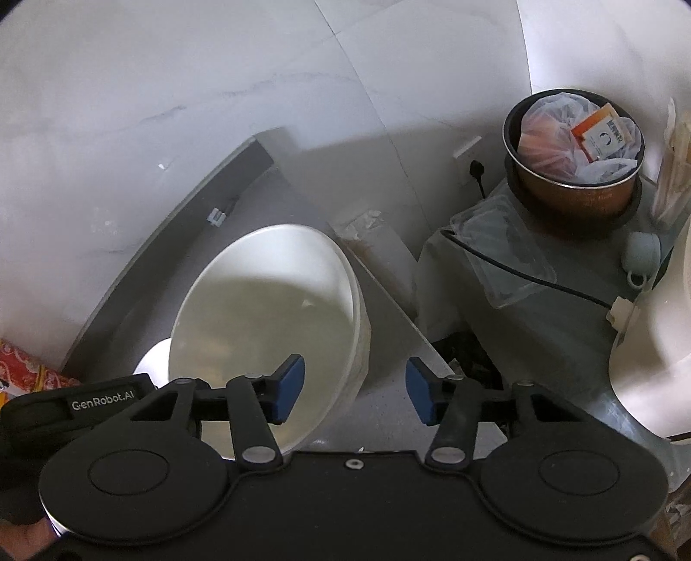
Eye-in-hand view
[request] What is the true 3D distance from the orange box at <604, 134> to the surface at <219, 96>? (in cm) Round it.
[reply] Roughly 52 cm.
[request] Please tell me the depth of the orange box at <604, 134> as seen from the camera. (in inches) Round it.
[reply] 12 in, roughly.
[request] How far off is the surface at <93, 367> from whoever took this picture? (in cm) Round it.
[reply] The depth is 40 cm.
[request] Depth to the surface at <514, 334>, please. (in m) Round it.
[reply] The surface at <514, 334> sits about 0.41 m away.
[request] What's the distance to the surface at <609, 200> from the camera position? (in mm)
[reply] About 326 mm from the camera.
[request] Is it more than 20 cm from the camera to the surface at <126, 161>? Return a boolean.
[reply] True
